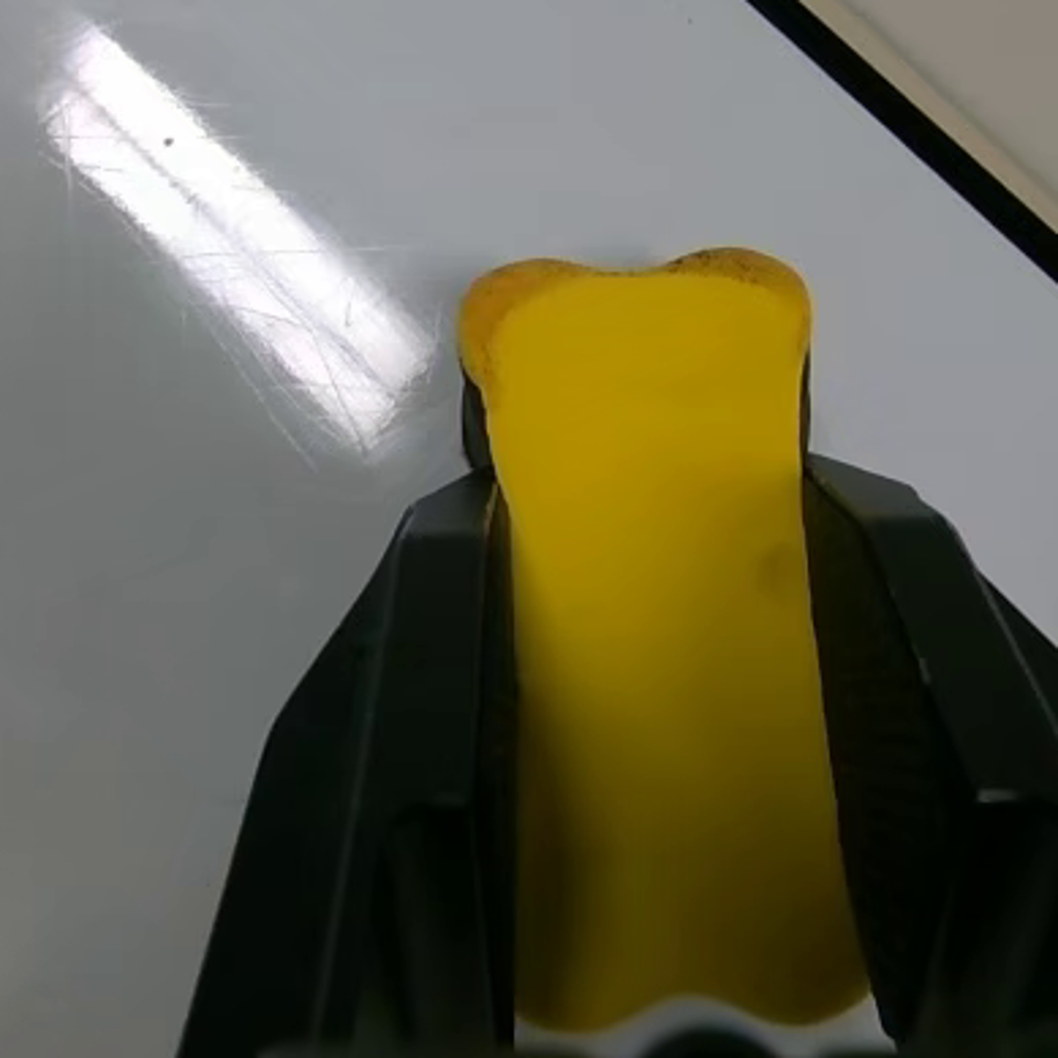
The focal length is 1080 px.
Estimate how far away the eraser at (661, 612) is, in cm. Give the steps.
Actual size ≈ 6.1 cm
Endpoints: (633, 270), (693, 1000)
Size in the image = √((693 − 633)² + (1000 − 270)²) = 732 px
Depth = focal length × actual size ÷ size in the image = 1080 × 6.1 ÷ 732 = 9.0 cm
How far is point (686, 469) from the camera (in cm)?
9.3
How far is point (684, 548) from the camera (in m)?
0.091
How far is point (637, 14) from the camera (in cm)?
13.4
